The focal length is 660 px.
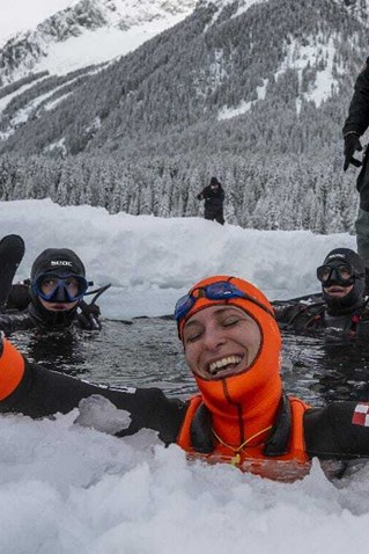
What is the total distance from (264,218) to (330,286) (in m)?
52.5

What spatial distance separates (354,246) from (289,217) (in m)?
50.7

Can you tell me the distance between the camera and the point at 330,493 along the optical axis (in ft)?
6.03

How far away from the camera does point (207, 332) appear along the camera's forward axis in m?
2.75

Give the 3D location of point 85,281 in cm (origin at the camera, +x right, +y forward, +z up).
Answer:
(-82, 557, -3)

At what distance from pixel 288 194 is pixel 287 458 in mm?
63340

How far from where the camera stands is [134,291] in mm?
7653

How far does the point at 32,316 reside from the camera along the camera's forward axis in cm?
572

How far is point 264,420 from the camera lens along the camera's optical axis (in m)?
2.69

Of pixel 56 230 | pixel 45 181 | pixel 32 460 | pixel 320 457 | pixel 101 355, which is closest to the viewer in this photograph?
pixel 32 460

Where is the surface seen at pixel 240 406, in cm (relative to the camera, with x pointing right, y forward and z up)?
(22, 264, -51)

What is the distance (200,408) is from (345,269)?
2.77 meters

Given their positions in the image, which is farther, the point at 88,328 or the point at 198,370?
the point at 88,328

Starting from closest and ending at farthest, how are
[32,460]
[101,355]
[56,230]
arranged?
[32,460] → [101,355] → [56,230]

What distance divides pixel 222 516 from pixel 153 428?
4.19ft

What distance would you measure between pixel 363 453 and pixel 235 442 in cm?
52

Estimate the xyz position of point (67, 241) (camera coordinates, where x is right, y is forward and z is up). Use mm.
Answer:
(-1378, 8001, 421)

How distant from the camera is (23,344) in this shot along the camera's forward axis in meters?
5.40

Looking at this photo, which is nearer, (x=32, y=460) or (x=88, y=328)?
(x=32, y=460)

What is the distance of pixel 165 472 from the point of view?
1.83m

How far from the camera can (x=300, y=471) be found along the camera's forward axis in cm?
253

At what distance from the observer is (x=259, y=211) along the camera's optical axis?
58.9 metres

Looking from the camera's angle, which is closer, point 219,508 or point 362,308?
point 219,508
